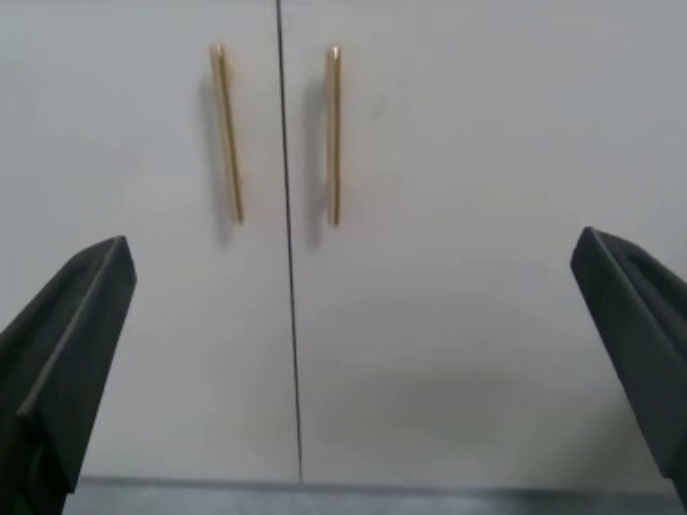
Check: the point at (307, 174) nearer than 19 centimeters to camera? Write 1 for yes and 0 for no.
0
Measure the point at (307, 174) to the cabinet doors near (461, 309), straight line.
20.5 centimeters
What's the camera depth reading for the cabinet doors near (461, 309)?
55.4 centimeters
Determine whether the point at (295, 172) is positioned at a distance of less than 30 centimeters from the camera. Write 1 for yes and 0 for no.
0
